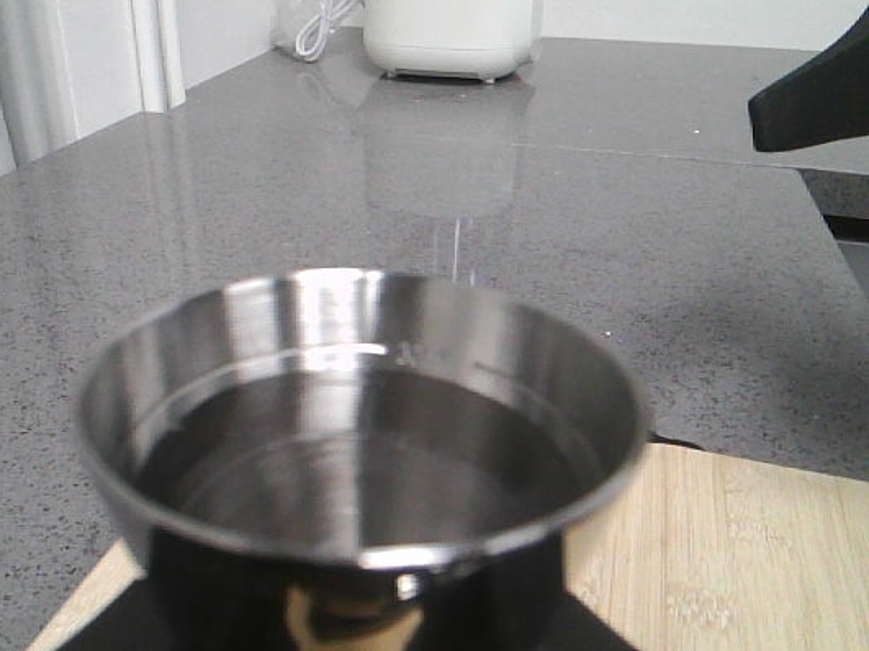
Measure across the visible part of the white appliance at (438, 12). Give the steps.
True size ≈ 21.2 cm
Edges: (366, 10), (541, 16)
Size in pixels = √((541 − 366)² + (16 − 10)²) = 175 px
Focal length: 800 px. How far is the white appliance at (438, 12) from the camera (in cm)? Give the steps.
Distance = focal length × true size ÷ size in pixels = 800 × 21.2 ÷ 175 = 96.9 cm
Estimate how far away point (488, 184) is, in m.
0.666
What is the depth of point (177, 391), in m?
0.110
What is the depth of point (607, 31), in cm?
124.4
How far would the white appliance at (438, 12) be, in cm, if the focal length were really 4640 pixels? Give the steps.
Distance = focal length × true size ÷ size in pixels = 4640 × 21.2 ÷ 175 = 562.1 cm
